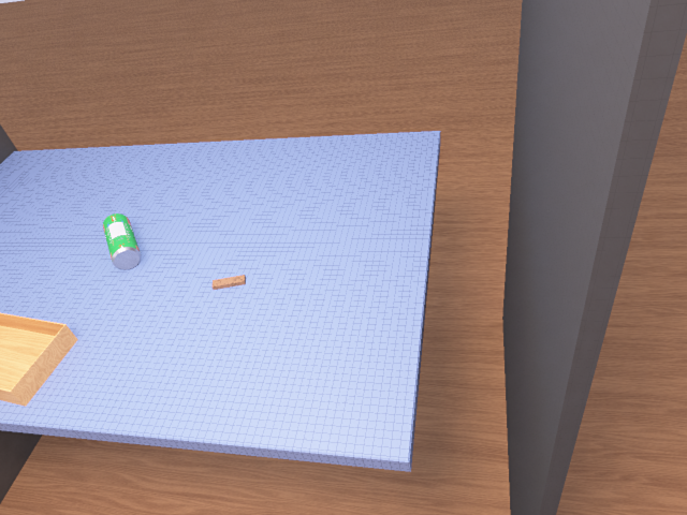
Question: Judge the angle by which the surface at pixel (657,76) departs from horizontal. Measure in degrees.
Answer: About 90°.

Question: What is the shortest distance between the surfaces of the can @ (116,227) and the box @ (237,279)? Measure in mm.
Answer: About 172 mm.

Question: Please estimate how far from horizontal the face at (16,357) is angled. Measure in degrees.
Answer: About 0°.

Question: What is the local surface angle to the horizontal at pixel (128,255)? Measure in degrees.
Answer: About 89°.

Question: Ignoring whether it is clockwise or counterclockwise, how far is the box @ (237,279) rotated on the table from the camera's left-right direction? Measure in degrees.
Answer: About 5°.

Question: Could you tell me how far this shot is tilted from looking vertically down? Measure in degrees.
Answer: About 47°.

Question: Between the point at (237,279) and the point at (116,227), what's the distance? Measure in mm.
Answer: About 293 mm.

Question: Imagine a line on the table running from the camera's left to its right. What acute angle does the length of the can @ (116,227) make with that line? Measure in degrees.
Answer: About 63°.

